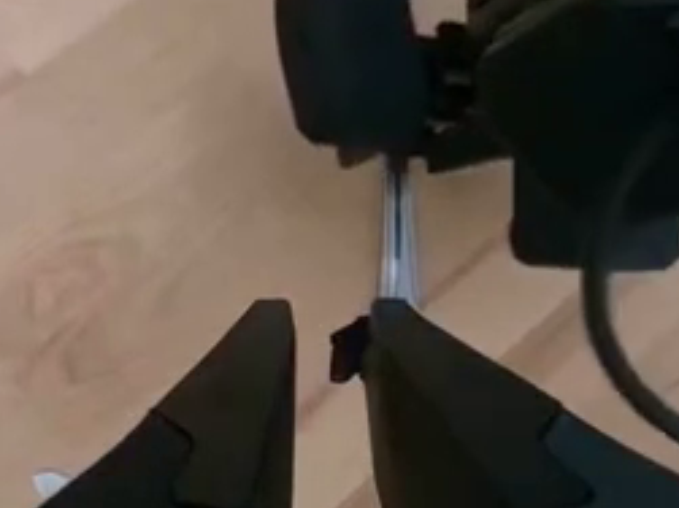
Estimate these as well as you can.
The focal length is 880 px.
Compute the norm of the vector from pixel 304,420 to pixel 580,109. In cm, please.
23.3 cm
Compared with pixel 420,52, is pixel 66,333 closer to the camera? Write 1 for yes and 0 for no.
0
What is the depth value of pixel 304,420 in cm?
40.1 cm
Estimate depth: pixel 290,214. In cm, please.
39.8 cm
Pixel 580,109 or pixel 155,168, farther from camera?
pixel 155,168
